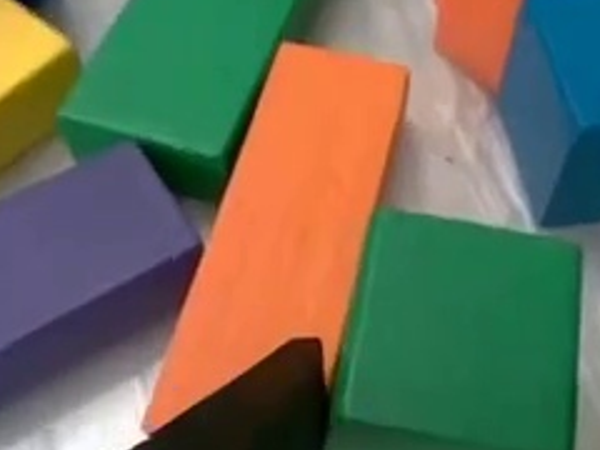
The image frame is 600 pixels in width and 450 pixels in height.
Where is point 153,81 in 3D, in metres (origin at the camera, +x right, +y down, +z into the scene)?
(-0.025, -0.024, 0.142)

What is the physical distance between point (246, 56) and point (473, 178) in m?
0.047

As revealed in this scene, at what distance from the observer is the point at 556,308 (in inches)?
4.03

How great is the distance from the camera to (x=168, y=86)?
141mm

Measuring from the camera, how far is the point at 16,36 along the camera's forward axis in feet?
0.478

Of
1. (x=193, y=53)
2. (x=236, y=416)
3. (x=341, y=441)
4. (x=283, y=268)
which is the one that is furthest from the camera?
(x=193, y=53)

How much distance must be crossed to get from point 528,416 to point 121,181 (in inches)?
2.86

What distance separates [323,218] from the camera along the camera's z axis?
0.127 metres

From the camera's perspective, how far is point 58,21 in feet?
0.561

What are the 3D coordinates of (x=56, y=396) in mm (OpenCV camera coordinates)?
(-37, 27, 129)

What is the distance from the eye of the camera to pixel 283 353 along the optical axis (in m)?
0.100

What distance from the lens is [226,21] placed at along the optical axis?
0.488ft

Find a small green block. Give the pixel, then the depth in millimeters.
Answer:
(456, 356), 99 millimeters

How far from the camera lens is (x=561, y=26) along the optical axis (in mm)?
130

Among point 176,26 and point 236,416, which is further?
point 176,26

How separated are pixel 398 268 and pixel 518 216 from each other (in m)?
0.049

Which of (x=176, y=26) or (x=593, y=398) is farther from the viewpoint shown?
(x=176, y=26)

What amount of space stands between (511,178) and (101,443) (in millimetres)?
85
